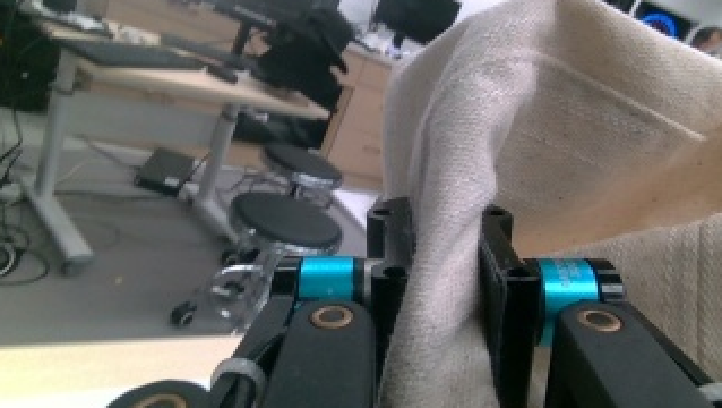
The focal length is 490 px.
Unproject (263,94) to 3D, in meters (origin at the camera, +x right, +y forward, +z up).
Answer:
(-0.311, 1.613, 0.354)

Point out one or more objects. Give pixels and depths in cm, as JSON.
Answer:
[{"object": "cloth hat", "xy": [632, 196], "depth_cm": 14.8}]

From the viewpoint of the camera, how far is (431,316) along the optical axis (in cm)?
8.2

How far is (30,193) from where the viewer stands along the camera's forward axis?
163.7cm

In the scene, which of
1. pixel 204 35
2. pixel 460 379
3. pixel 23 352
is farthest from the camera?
pixel 204 35

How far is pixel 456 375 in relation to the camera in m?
0.081

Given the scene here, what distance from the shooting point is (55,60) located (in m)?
2.305

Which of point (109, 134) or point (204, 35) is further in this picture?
point (204, 35)

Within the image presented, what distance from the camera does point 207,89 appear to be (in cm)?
139.6

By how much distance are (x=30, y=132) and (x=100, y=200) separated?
59.9cm

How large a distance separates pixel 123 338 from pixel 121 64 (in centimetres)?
70.1

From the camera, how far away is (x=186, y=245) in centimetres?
183.5

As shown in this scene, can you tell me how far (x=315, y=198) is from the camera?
2.794 meters

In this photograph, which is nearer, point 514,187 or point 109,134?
point 514,187

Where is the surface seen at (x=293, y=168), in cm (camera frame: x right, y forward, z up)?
(-23.3, 172.9, 12.1)

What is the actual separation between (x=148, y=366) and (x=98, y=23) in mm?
1380

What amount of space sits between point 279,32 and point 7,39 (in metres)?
1.391

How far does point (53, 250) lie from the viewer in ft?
5.015
